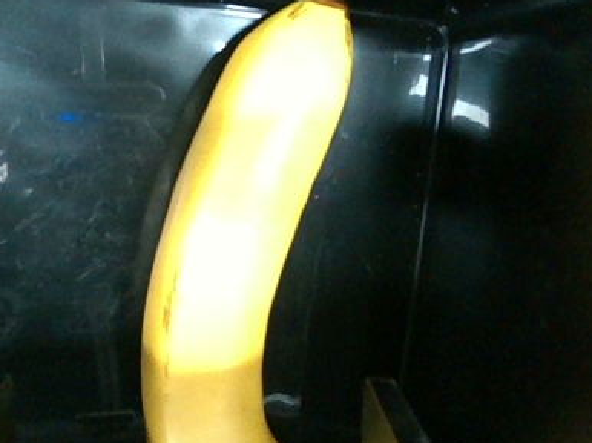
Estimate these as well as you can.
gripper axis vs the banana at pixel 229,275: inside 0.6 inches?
no
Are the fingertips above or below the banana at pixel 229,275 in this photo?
below
